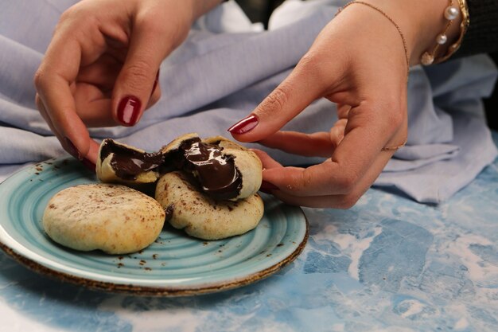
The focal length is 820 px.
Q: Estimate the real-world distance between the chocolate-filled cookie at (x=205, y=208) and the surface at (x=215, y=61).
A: 19.8 cm
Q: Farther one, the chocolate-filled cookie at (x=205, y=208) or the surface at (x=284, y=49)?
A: the surface at (x=284, y=49)
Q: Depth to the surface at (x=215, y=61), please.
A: 63.6 cm
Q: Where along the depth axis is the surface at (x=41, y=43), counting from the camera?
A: 63.3 cm
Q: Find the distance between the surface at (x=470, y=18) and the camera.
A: 59.8 cm
